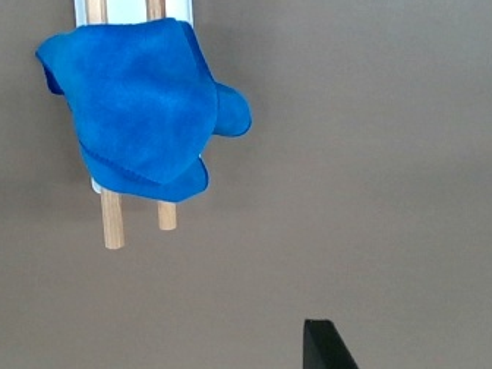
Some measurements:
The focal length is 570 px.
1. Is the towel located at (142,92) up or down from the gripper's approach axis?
You'd move up.
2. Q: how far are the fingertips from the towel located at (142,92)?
Estimated at 24.7 centimetres.
